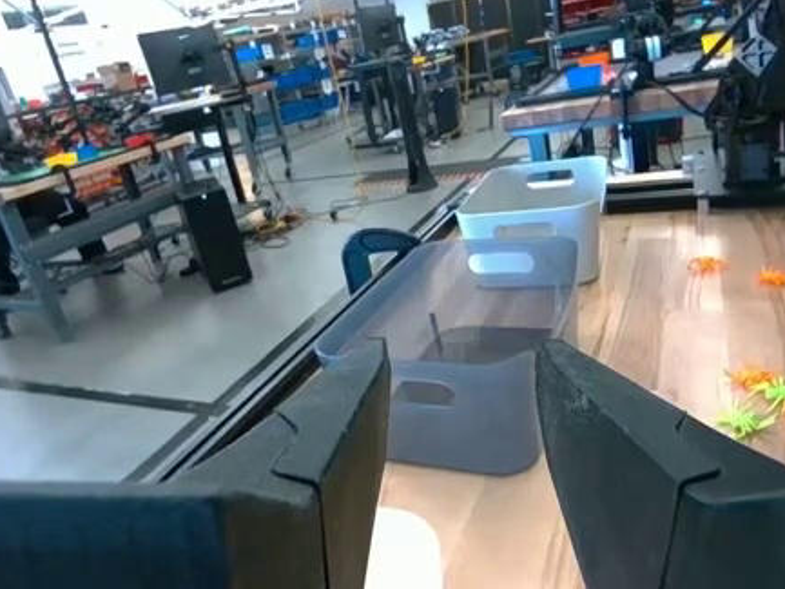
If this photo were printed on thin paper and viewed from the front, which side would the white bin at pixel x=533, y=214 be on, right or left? right
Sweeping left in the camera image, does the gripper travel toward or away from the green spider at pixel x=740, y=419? away from
